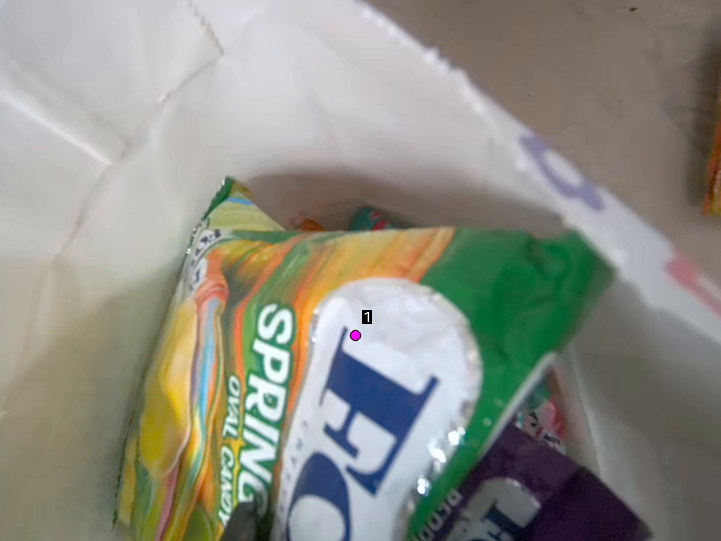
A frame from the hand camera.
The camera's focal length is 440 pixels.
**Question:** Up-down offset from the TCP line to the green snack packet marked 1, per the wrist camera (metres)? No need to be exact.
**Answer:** Up 0.05 m

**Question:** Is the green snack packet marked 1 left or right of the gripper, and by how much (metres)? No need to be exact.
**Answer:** Right 0.01 m

